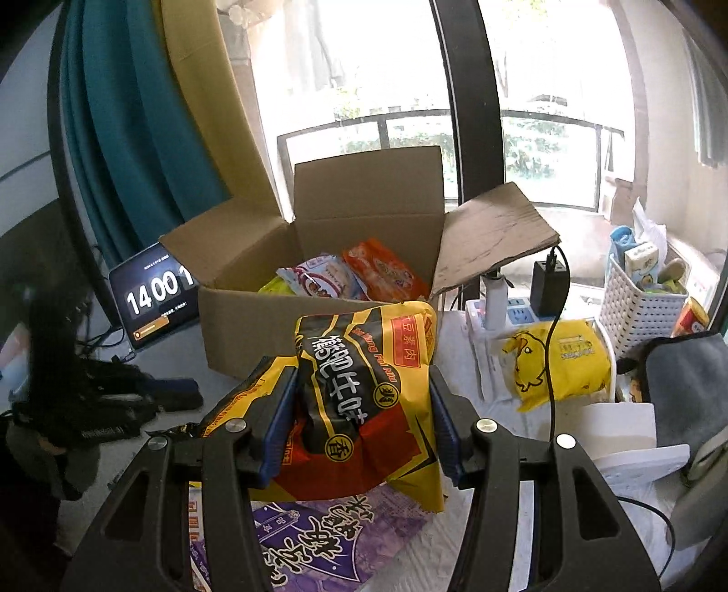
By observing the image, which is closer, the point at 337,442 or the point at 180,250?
the point at 337,442

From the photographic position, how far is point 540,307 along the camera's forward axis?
0.304 m

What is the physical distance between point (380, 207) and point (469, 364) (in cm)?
27.0

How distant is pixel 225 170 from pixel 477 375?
0.498 meters

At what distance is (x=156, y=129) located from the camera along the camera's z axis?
0.332m

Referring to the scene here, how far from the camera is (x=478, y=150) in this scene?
0.338 meters

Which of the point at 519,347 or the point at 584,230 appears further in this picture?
the point at 584,230

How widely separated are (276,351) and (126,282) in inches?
16.54

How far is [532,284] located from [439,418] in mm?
319

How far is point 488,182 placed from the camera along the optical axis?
356mm

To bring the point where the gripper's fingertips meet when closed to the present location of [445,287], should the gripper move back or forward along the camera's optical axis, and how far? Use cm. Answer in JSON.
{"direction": "forward", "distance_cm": 8.5}

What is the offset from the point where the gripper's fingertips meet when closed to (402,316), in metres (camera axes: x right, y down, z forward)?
(0.019, -0.028, 0.004)

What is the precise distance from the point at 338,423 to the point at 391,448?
0.78 inches

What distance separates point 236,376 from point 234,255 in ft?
0.563

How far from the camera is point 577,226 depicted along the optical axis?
1412 millimetres

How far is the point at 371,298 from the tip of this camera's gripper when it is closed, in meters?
0.250

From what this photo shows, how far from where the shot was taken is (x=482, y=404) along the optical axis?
26.1 cm

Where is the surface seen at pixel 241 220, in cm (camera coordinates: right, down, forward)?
(-19.5, -12.8, 42.4)

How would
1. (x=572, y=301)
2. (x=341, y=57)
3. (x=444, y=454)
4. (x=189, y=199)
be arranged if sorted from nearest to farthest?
(x=444, y=454)
(x=572, y=301)
(x=189, y=199)
(x=341, y=57)

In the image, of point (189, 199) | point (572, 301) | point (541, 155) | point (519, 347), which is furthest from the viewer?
point (541, 155)

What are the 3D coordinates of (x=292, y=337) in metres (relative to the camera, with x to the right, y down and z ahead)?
(-0.063, 0.037, 0.260)

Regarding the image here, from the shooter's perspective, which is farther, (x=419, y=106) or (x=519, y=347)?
(x=419, y=106)

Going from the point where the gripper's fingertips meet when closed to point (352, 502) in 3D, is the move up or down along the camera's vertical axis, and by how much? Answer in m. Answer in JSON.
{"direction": "down", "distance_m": 0.126}

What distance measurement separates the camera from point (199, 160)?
381 millimetres

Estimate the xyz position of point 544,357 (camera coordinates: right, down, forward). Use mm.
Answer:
(161, 51, 202)

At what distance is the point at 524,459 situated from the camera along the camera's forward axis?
61 mm

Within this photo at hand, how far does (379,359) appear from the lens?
10.6cm
